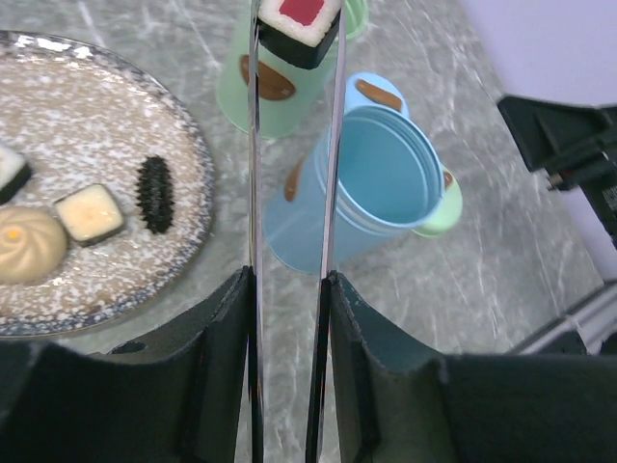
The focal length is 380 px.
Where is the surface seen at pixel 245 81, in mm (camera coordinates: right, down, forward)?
(-60, -147, 362)

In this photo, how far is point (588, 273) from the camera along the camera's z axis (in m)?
0.612

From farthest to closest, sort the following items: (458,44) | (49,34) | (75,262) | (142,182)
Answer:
(458,44), (49,34), (142,182), (75,262)

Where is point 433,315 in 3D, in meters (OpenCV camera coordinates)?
(0.153, 0.099, 0.456)

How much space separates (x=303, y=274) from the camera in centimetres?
40.2

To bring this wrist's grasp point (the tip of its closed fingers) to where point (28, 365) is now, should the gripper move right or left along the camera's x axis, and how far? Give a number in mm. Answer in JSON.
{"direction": "left", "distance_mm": 19}

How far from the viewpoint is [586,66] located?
1.990 ft

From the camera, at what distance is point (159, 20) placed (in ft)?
1.394

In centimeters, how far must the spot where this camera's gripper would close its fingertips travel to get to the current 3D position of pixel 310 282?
25.7

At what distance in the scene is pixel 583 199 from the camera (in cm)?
64.7

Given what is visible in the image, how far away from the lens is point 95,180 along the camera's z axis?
33.7cm

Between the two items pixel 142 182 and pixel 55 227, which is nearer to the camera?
pixel 55 227

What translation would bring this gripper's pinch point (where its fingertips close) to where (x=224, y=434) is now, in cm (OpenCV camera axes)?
(-1.5, 3.2, -5.7)

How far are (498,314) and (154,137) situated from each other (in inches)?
18.64

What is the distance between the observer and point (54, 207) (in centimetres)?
31.6

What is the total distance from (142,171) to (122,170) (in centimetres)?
2.3

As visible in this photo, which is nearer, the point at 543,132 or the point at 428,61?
the point at 543,132

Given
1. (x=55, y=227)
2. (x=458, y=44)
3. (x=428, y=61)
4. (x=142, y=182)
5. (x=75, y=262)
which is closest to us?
(x=55, y=227)

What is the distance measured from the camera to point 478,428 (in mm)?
30

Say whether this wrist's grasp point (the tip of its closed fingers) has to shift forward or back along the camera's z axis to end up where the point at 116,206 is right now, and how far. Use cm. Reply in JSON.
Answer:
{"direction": "forward", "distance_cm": 16.6}

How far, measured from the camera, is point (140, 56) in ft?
1.319

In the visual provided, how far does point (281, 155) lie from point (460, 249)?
0.271 meters

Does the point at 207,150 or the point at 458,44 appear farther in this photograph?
the point at 458,44

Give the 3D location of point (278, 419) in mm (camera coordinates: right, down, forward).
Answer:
(-27, 171, 348)

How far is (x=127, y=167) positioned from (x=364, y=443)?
35.2cm

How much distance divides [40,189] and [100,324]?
0.128 m

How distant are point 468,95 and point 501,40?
19.2cm
